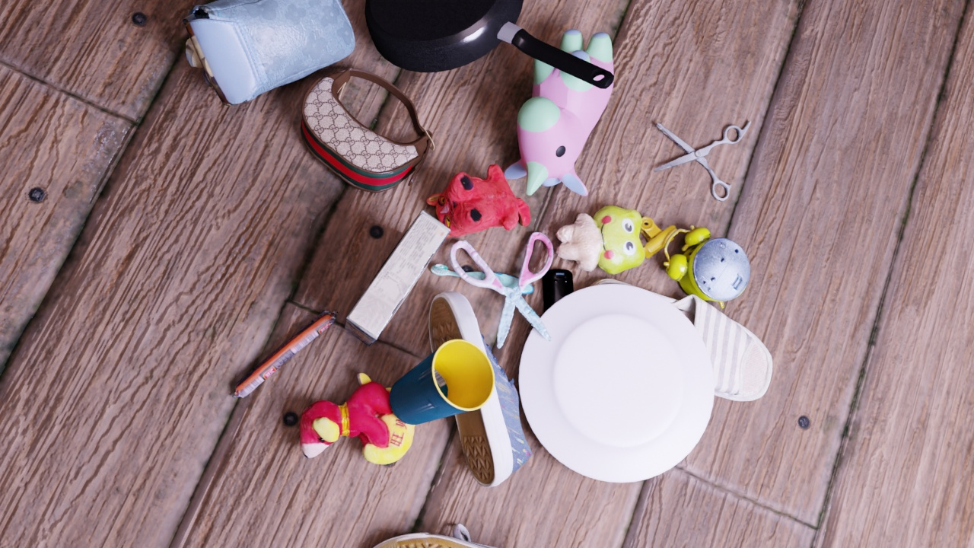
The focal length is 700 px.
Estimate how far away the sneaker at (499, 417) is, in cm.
83.9
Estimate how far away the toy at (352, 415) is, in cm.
81.5
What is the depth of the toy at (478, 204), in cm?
88.6
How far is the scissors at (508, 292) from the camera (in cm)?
87.3
